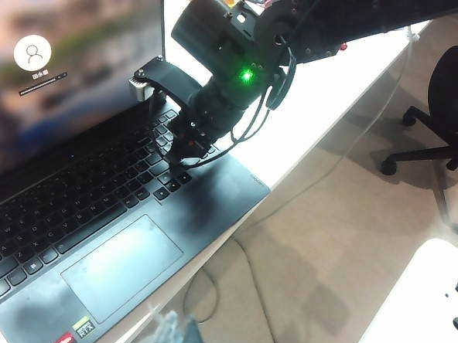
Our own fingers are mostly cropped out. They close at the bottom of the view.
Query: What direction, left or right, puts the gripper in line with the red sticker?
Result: left
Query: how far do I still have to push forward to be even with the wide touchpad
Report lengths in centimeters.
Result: 24.6
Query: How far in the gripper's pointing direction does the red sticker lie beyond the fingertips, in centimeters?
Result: 17.4
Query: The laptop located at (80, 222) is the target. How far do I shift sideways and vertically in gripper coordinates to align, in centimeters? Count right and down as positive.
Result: (-16.4, 17.3)
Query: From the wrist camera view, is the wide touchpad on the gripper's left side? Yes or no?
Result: Yes
